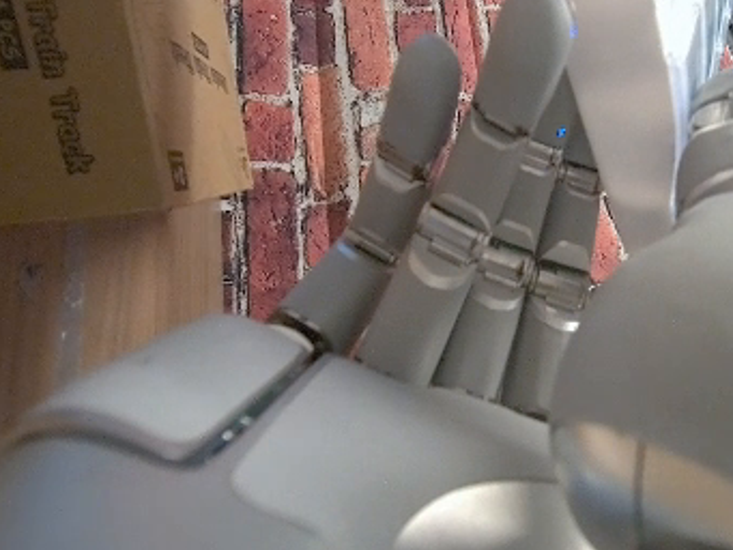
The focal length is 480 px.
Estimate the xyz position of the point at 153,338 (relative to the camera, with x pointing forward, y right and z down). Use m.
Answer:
(0.381, -0.137, 0.040)

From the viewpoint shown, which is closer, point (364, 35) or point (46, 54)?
point (46, 54)

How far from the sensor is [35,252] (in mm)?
269

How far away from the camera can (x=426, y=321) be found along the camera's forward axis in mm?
100

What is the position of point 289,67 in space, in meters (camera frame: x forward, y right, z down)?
(0.675, -0.091, -0.250)

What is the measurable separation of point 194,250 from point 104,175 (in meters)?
0.26

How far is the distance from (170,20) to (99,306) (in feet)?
0.49

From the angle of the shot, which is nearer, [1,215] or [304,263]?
[1,215]

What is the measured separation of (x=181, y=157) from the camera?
262 millimetres

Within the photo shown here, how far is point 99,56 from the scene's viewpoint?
0.23 m

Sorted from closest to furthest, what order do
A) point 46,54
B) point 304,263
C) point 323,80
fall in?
point 46,54
point 304,263
point 323,80

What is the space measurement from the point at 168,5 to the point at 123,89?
70mm

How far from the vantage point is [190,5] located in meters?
0.31

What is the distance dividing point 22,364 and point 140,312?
118 millimetres

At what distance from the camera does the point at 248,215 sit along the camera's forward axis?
60.8cm

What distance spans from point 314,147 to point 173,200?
0.41 meters

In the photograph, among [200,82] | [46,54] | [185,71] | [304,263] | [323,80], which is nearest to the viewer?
[46,54]

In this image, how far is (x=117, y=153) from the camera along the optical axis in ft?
0.77

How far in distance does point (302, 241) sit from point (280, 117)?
16.0 centimetres

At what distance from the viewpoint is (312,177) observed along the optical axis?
0.63m

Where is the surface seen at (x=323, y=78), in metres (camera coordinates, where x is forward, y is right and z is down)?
(0.668, -0.049, -0.239)

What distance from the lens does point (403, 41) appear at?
2.232 ft

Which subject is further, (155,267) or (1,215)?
(155,267)
